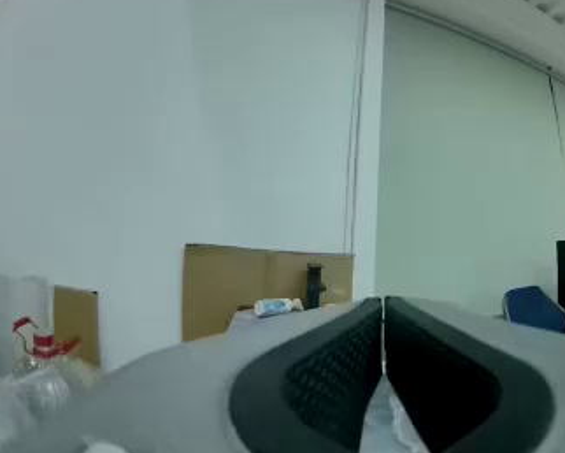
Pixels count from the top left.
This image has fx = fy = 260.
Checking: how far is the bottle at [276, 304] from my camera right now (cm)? About 89.2 cm
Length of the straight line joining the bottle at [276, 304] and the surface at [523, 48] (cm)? About 251.7 cm
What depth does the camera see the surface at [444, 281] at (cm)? About 124.6 cm
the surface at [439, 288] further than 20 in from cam Yes
